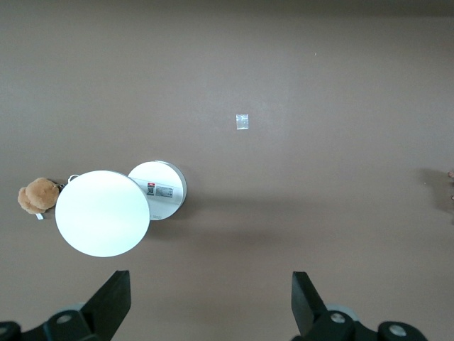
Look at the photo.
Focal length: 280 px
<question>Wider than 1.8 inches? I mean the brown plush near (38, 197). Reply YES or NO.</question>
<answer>YES</answer>
